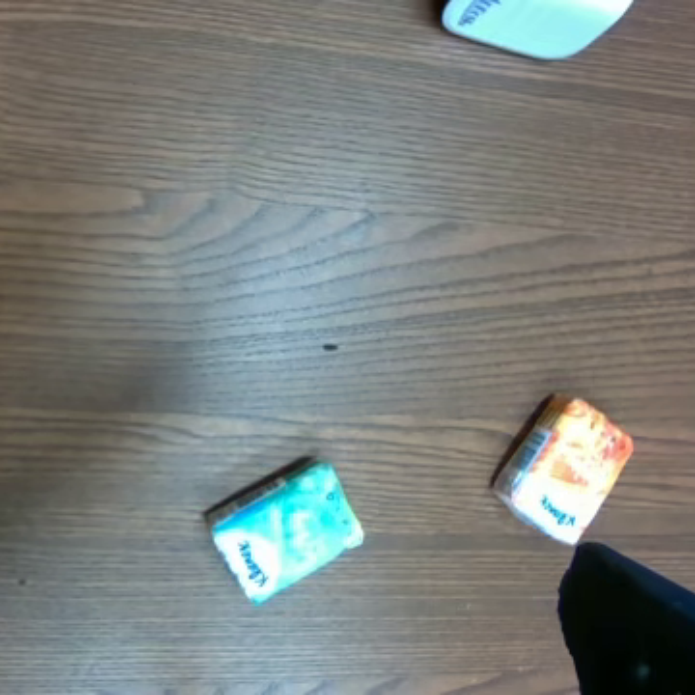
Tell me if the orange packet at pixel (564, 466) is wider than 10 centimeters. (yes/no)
No
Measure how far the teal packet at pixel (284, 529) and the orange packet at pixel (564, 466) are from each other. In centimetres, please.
17.1 centimeters
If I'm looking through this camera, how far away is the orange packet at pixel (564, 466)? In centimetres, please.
36.8 centimeters
